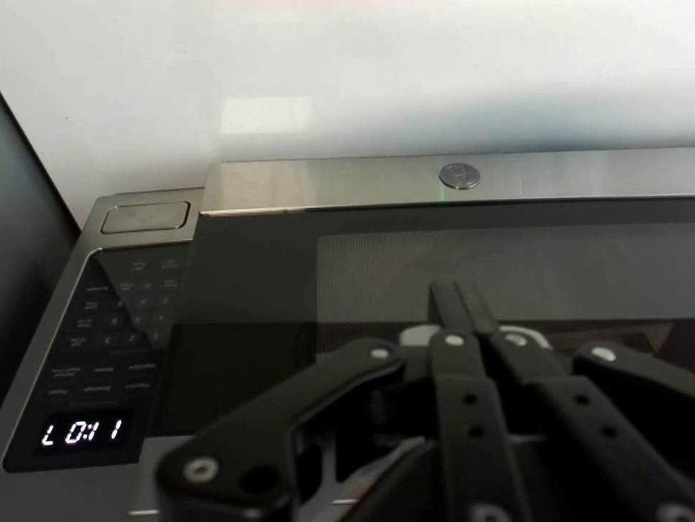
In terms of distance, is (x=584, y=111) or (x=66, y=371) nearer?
(x=66, y=371)

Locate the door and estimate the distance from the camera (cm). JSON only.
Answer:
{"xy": [249, 275], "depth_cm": 35.5}

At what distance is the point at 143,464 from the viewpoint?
258mm

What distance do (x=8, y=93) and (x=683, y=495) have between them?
1.549 ft

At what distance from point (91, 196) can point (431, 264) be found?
0.310 metres

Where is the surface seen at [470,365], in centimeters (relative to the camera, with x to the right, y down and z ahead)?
(2.7, 2.3, 11.5)

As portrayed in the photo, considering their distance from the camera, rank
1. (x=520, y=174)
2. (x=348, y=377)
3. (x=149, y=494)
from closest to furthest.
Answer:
(x=149, y=494)
(x=348, y=377)
(x=520, y=174)

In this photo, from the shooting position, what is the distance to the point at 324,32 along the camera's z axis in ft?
1.241

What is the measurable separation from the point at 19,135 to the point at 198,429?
309mm

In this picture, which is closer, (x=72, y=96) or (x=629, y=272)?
(x=629, y=272)

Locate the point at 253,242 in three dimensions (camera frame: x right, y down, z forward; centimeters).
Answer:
(-6.7, -1.3, 37.8)

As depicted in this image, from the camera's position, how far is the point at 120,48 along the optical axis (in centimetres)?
38.0

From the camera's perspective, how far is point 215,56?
38.7 cm

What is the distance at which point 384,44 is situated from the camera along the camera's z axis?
0.386 meters

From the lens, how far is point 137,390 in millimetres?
317

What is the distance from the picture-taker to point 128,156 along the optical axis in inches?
17.52

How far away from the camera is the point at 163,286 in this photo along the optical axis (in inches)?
14.74

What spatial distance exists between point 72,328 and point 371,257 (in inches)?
8.01
